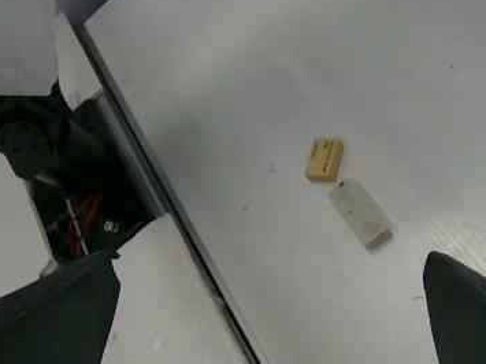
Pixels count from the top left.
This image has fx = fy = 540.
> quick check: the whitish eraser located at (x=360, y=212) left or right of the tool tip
Right, that's it.
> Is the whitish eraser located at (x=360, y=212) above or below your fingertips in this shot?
The whitish eraser located at (x=360, y=212) appears above the fingertips in the shot.
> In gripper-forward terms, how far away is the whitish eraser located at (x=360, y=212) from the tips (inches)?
Around 6.1 inches forward.
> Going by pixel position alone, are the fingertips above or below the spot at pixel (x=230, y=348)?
The fingertips appear above the spot at pixel (x=230, y=348) in the frame.
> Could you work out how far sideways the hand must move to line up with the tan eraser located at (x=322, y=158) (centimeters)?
I'd say 2.9 centimeters to the right.
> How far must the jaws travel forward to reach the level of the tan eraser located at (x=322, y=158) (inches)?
The tan eraser located at (x=322, y=158): 8.2 inches.
